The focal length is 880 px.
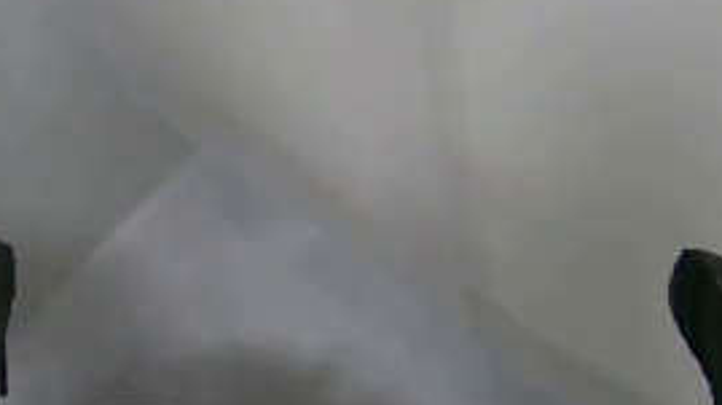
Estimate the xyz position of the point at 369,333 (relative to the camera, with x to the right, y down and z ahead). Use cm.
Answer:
(0.6, 12.5, 83.7)

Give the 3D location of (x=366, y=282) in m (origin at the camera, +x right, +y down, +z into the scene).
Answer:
(0.004, 0.079, 0.864)

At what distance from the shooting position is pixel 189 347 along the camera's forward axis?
2.879 feet

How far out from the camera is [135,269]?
93.9 cm

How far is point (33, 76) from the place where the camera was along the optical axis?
30.71 inches

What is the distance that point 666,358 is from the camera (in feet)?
1.77

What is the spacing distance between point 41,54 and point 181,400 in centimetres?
35.1

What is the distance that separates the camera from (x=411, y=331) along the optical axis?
829mm

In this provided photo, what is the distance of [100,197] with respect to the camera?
0.91 metres

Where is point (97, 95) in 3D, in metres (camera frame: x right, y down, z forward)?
(-0.253, -0.102, 0.844)

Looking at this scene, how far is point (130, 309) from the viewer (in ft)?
3.01

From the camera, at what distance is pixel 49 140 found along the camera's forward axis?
83.0cm

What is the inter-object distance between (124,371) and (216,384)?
0.10m

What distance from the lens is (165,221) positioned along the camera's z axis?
957mm
